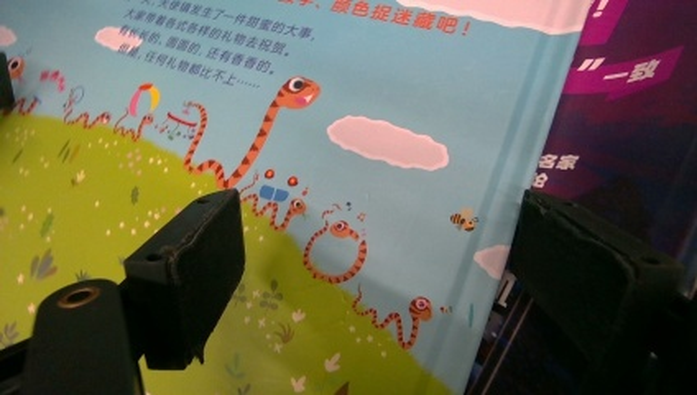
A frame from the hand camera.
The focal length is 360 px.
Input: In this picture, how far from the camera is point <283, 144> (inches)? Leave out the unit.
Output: 5.3
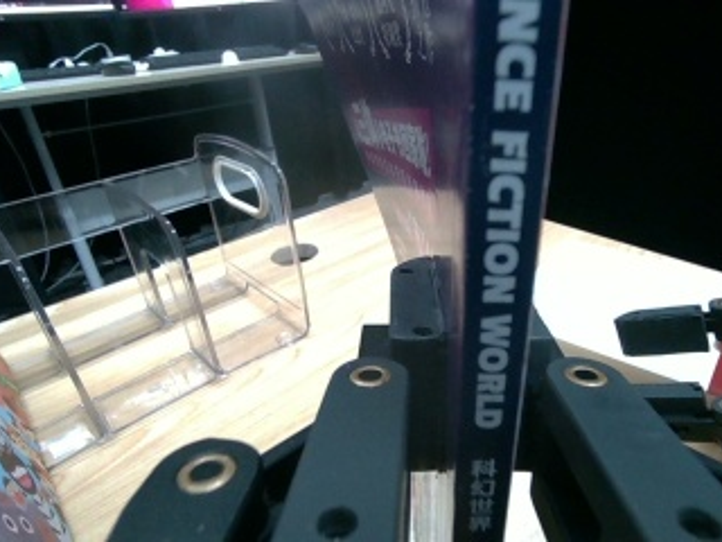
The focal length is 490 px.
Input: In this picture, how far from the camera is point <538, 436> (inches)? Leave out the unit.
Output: 3.0
